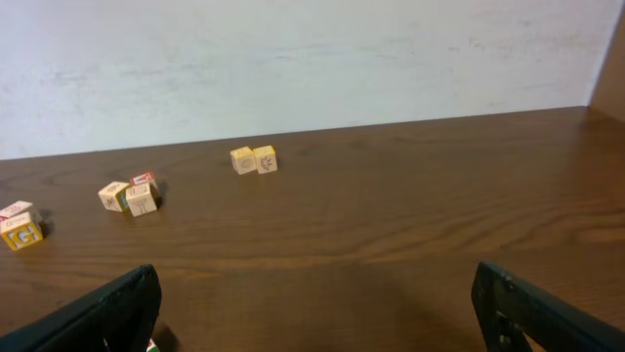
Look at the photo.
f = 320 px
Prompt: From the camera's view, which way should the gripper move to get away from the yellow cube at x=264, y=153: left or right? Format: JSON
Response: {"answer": "right"}

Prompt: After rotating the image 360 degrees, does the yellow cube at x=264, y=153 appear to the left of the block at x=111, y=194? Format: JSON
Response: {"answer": "no"}

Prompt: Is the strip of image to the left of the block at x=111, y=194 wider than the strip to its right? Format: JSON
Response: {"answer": "no"}

